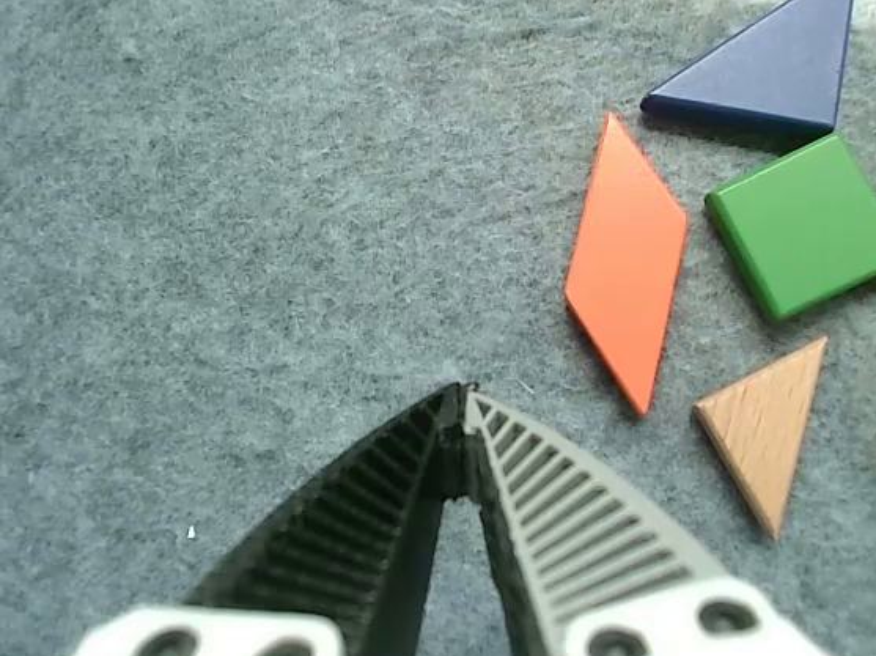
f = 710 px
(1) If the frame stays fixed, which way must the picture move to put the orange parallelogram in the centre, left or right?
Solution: left
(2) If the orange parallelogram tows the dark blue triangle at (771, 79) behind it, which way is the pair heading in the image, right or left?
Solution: left
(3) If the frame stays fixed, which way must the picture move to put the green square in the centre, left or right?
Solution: left
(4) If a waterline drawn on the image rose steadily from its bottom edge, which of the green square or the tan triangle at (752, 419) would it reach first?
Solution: the tan triangle
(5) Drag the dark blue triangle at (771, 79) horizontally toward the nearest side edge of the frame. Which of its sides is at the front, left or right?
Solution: right
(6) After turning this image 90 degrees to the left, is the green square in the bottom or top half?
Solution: top
